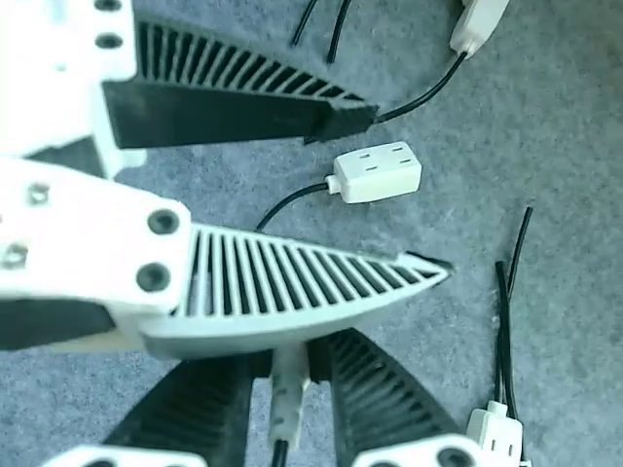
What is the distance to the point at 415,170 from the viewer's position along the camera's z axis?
0.263m

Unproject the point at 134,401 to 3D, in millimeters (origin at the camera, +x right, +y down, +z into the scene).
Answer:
(-104, 93, 245)

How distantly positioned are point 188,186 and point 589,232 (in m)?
0.279

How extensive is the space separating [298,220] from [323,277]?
18.7 centimetres

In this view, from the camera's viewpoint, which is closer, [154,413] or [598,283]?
[154,413]

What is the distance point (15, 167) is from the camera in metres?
0.062

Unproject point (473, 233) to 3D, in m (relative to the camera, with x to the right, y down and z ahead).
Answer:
(0.102, -0.001, 0.298)

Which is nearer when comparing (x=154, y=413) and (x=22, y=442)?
(x=154, y=413)

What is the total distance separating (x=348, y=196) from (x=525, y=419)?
19.0 cm

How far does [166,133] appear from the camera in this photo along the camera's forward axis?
0.101 meters

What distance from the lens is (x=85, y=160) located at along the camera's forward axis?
0.083 meters

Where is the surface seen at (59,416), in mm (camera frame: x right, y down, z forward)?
(-141, 99, 236)

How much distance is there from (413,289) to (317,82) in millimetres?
57

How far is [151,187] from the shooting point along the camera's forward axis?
258 millimetres

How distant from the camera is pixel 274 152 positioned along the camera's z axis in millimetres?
277

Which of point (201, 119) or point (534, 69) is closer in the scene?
point (201, 119)

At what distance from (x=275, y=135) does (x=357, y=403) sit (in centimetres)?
6.8

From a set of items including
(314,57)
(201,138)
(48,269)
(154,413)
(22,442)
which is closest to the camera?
(48,269)

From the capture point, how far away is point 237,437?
0.086 m

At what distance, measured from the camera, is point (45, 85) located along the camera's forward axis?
0.074 m

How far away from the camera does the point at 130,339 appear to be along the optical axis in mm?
80

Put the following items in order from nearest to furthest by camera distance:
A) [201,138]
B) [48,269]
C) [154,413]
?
[48,269], [154,413], [201,138]

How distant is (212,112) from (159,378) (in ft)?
0.645
